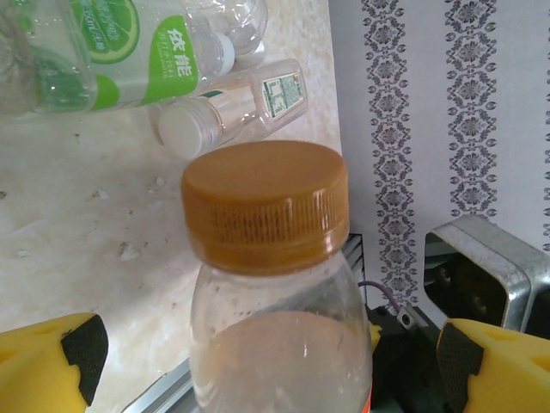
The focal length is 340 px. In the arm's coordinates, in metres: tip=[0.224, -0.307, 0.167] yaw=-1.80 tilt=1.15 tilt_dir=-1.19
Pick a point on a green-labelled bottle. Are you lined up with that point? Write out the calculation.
Green-labelled bottle: at (121, 42)
Going straight down, the gripper lands at: (6, 289)
Gap right in the picture ≈ 0.013 m
Gap up in the picture ≈ 0.119 m
Picture right, in the arm's axes = (cos(yaw), sin(yaw)) = (cos(-1.80), sin(-1.80)) = (-0.227, -0.974)
Picture up, in the arm's axes = (-sin(yaw), cos(yaw)) = (0.974, -0.227)
Move = gap right × picture right + gap up × picture up = 0.013 × (-0.227, -0.974) + 0.119 × (0.974, -0.227) = (0.113, -0.040) m
New position = tip + move = (0.224, -0.307) + (0.113, -0.040) = (0.337, -0.347) m
Distance to move = √(0.113² + (-0.040)²) = 0.120 m
Lined up (within 0.02 m)? 0.120 ≥ 0.02, so no
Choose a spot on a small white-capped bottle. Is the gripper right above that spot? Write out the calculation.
Small white-capped bottle: at (225, 108)
Going straight down, the gripper lands at: (6, 289)
Gap right in the picture ≈ 0.111 m
Gap up in the picture ≈ 0.122 m
Picture right, in the arm's axes = (cos(yaw), sin(yaw)) = (cos(-1.80), sin(-1.80)) = (-0.227, -0.974)
Picture up, in the arm's axes = (-sin(yaw), cos(yaw)) = (0.974, -0.227)
Move = gap right × picture right + gap up × picture up = 0.111 × (-0.227, -0.974) + 0.122 × (0.974, -0.227) = (0.094, -0.136) m
New position = tip + move = (0.224, -0.307) + (0.094, -0.136) = (0.318, -0.443) m
Distance to move = √(0.094² + (-0.136)²) = 0.165 m
Lined up (within 0.02 m)? 0.165 ≥ 0.02, so no
